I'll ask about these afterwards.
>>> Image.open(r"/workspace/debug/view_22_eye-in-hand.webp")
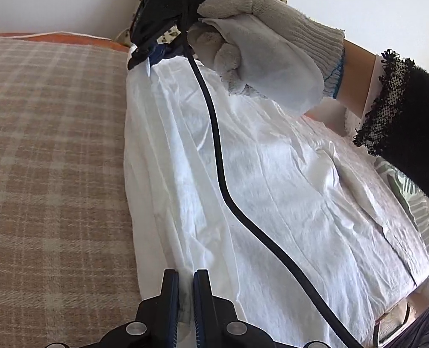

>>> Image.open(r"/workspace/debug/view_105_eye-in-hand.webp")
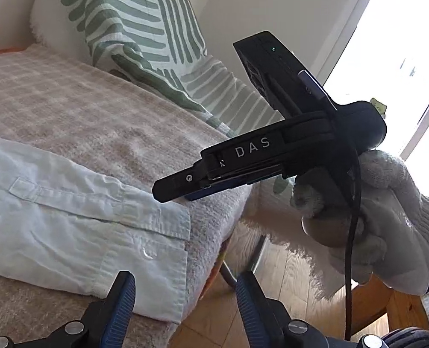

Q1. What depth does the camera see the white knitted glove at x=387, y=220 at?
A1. about 16.6 centimeters

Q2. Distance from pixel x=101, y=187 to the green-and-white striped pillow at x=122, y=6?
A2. about 58.4 centimeters

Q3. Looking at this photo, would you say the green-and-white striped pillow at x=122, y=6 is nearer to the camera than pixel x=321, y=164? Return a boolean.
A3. false

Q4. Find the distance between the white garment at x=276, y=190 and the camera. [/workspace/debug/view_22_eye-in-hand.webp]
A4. about 30.9 centimeters

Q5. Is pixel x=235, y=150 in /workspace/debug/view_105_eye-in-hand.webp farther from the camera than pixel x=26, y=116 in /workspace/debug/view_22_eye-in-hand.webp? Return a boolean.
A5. false

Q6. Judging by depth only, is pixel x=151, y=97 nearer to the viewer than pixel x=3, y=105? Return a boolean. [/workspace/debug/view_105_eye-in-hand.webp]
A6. false

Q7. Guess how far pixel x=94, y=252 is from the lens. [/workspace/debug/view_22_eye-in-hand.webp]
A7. about 15.3 centimeters

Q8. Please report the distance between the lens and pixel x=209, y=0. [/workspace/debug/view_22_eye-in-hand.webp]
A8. about 18.1 centimeters

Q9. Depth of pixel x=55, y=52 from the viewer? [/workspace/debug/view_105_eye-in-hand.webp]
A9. about 46.3 centimeters

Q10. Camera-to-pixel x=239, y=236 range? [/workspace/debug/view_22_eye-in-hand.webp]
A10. about 21.9 centimeters

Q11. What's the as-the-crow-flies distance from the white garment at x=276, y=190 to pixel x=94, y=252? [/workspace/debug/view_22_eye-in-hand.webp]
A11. about 22.1 centimeters

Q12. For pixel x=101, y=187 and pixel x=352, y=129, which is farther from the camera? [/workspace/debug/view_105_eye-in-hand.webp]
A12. pixel x=101, y=187

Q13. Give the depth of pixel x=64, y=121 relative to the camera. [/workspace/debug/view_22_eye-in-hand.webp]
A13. about 23.1 centimeters

